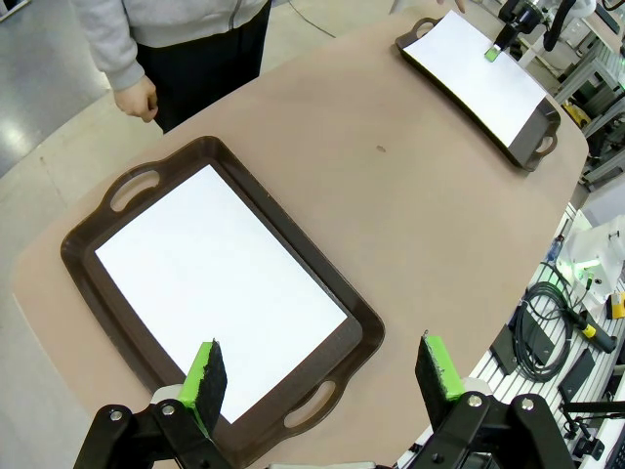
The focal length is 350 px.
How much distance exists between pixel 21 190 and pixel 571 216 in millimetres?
2142

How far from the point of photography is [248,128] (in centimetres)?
53.8

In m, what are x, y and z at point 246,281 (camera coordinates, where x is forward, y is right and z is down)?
(0.462, -0.088, 0.056)

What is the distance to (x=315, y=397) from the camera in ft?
1.42

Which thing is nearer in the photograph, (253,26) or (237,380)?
(237,380)

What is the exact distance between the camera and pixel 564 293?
2.406 feet

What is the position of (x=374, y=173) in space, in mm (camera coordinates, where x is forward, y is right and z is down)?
(555, 100, -106)

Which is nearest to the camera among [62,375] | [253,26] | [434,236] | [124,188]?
[62,375]

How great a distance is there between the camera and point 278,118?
55.3 centimetres

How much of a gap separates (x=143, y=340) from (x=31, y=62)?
7.054 ft

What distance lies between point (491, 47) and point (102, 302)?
92.1cm

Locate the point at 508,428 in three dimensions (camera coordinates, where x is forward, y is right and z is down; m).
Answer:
(0.084, 0.059, 0.057)

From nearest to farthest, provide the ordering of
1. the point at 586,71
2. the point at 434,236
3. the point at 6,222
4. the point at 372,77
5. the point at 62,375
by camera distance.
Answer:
the point at 62,375 < the point at 434,236 < the point at 372,77 < the point at 6,222 < the point at 586,71

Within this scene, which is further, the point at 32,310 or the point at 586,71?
the point at 586,71

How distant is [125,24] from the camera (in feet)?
1.50

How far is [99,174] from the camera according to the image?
1.34 metres

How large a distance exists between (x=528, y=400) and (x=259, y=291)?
399 millimetres

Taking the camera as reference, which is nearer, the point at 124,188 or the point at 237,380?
the point at 237,380

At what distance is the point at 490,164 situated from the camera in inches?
24.18

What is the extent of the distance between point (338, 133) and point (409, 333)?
0.34 m

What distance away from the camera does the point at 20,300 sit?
1.285ft

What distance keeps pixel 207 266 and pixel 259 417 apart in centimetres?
21.1

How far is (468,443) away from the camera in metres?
0.07
